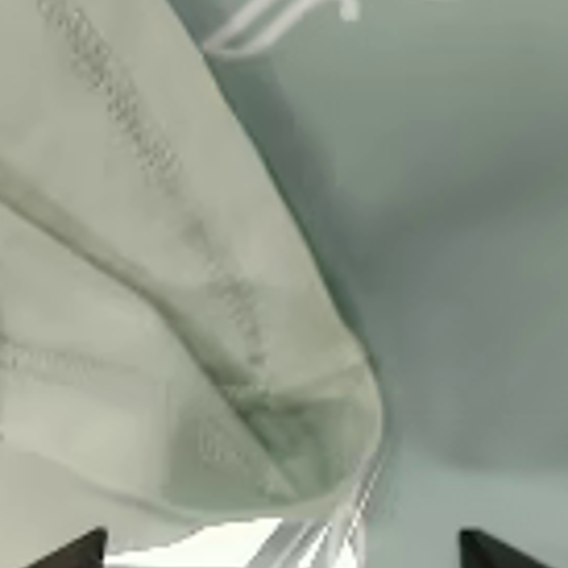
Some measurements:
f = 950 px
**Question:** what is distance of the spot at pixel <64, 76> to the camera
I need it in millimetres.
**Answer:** About 173 mm.

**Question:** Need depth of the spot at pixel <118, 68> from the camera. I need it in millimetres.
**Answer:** About 167 mm.

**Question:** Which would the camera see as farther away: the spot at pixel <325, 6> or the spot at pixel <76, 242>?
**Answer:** The spot at pixel <76, 242>.

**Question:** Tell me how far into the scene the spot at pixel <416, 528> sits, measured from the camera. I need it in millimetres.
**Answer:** About 177 mm.

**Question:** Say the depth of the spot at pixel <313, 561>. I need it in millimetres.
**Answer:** About 193 mm.

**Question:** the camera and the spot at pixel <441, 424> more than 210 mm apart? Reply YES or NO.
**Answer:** NO.

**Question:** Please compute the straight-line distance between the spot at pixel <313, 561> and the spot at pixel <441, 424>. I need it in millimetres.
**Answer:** About 47 mm.

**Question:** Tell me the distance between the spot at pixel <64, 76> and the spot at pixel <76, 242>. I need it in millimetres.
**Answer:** About 32 mm.

